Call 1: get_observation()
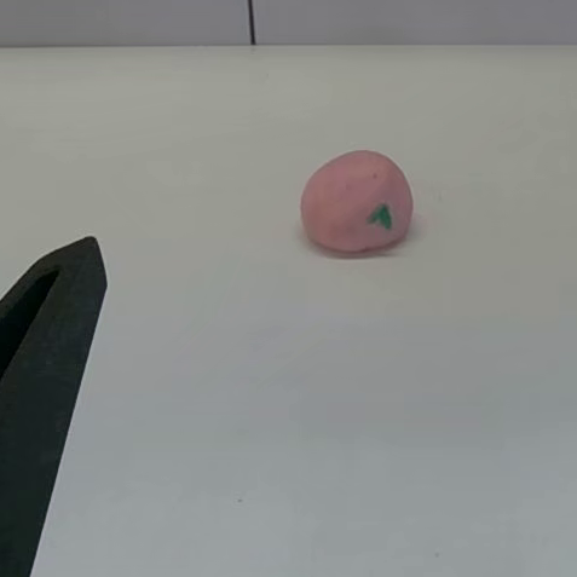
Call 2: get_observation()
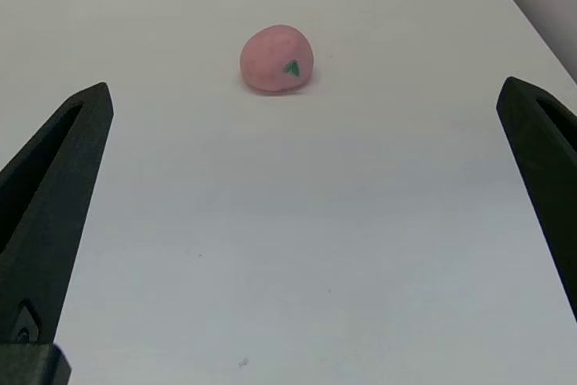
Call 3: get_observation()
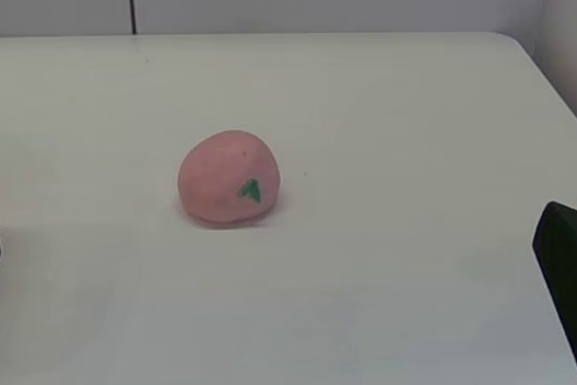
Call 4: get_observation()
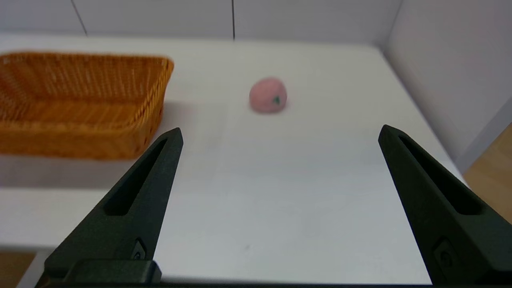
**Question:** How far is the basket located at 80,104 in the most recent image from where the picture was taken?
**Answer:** Around 43.6cm

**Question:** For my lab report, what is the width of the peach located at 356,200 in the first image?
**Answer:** Around 6.0cm

